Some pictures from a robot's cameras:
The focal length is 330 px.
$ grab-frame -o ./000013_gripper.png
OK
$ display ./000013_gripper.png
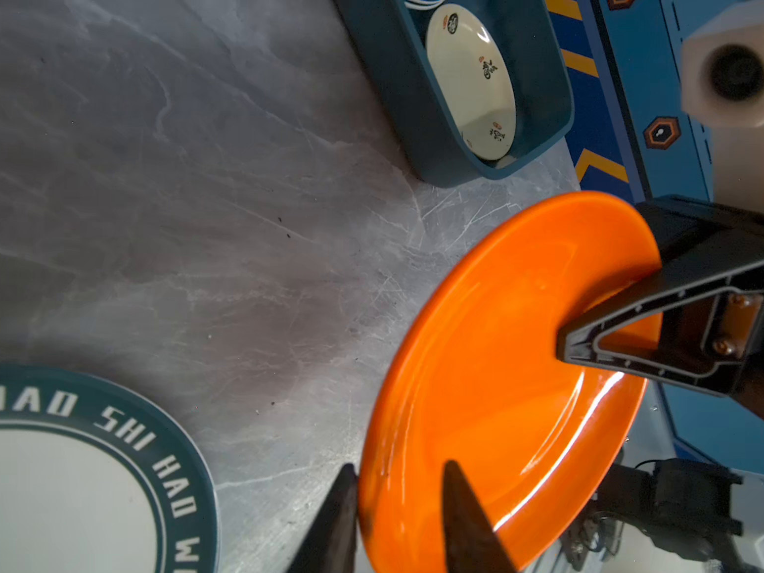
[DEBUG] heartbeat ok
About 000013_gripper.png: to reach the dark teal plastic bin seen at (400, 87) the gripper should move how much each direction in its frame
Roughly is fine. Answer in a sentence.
Along the gripper's own axes, the dark teal plastic bin seen at (400, 87) is offset from the fingertips by 0.00 m left, 0.10 m up and 0.24 m forward.

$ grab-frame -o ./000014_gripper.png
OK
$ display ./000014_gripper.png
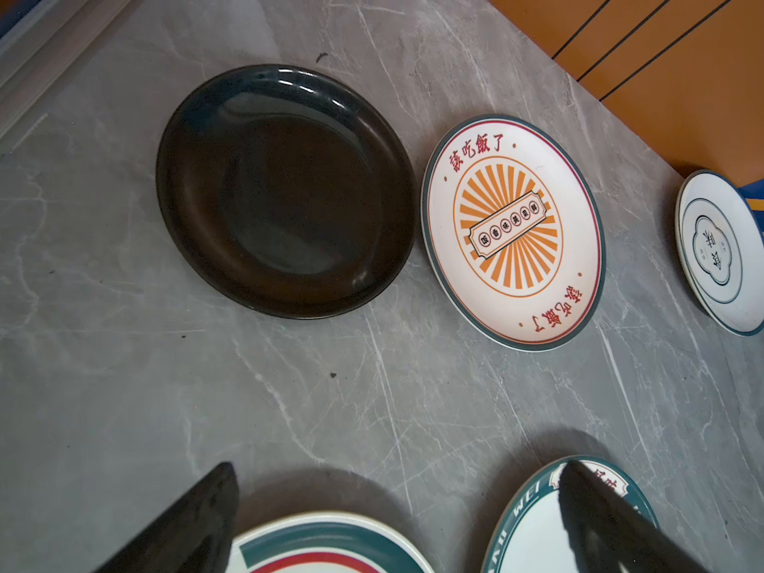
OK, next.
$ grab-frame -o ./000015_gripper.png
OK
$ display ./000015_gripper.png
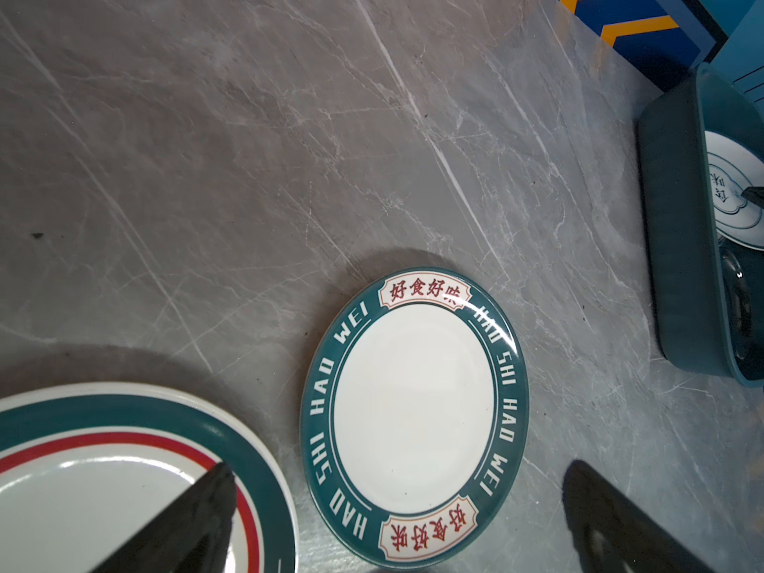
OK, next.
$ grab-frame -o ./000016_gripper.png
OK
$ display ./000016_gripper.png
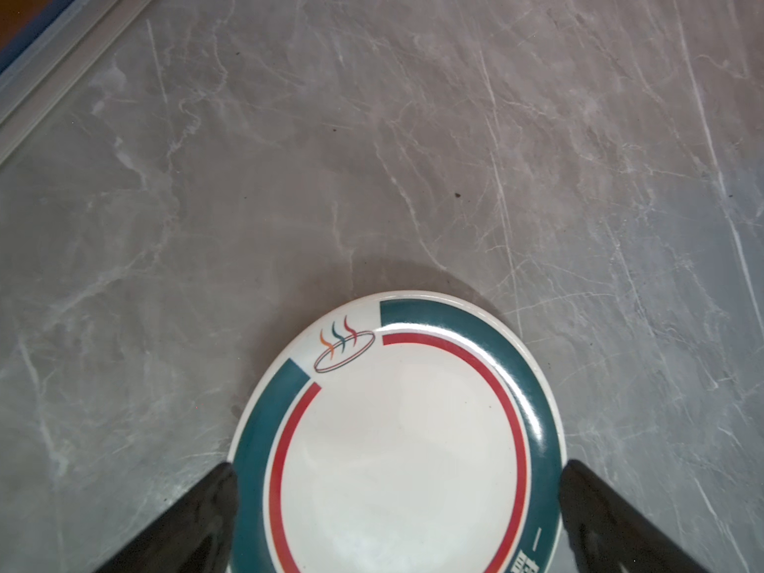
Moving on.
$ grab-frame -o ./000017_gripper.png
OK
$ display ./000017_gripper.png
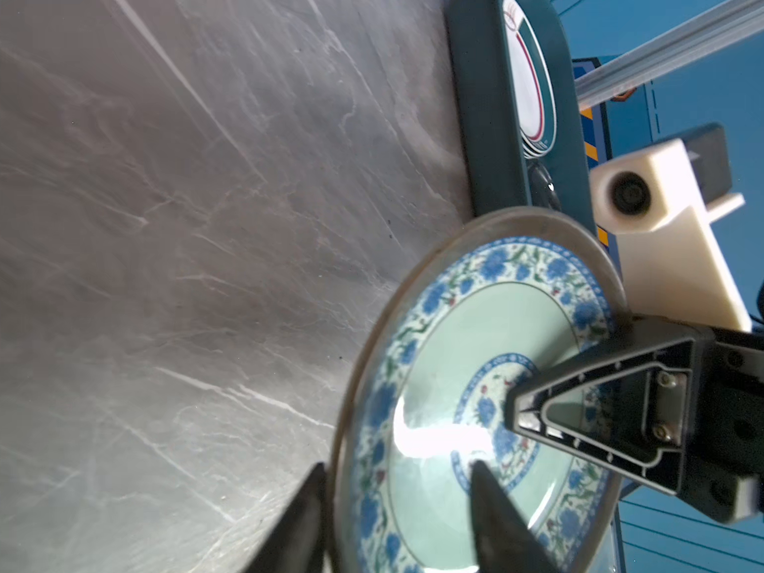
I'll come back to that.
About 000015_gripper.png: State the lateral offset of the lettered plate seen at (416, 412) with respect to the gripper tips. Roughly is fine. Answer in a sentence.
Lining my fingers up with the lettered plate seen at (416, 412) takes a sideways move of 0.01 m right.

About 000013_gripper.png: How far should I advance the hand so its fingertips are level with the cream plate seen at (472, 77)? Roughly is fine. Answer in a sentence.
The approach depth from the fingertips to the cream plate seen at (472, 77) is about 0.38 m.

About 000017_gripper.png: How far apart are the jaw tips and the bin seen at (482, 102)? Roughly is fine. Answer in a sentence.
The distance from the fingertips to the bin seen at (482, 102) is 0.36 m.

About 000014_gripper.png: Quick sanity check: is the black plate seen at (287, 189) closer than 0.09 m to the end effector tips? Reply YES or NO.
NO

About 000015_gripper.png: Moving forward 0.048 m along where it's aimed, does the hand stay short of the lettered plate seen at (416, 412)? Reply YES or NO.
YES

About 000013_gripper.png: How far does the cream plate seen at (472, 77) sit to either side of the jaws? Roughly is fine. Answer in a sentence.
The side-to-side move that centers the gripper on the cream plate seen at (472, 77) is 0.08 m right.

